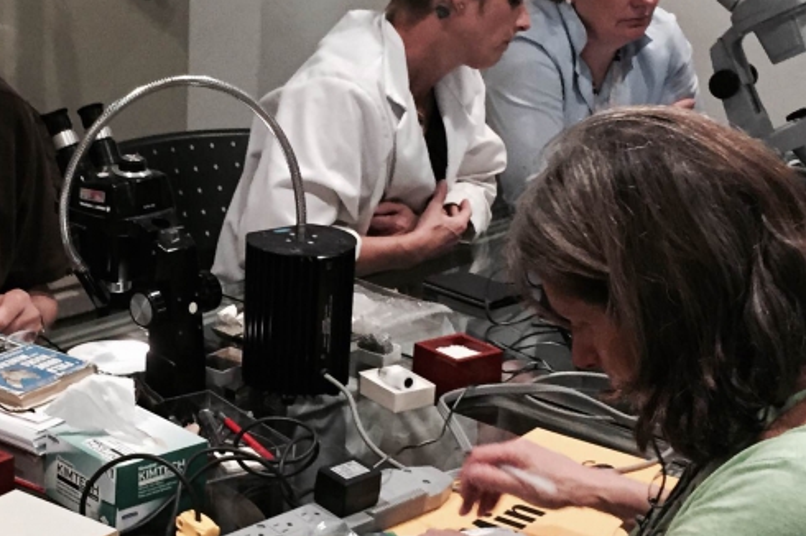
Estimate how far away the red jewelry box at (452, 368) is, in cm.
194.6
